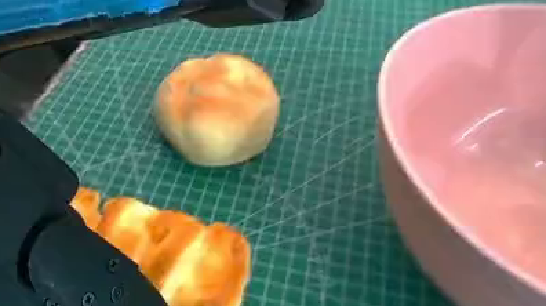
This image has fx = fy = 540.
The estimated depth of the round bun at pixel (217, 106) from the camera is 32 centimetres.
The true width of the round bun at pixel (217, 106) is 8 centimetres.
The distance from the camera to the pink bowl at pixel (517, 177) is 32 centimetres.
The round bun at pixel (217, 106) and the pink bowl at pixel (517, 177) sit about 18 centimetres from each other.
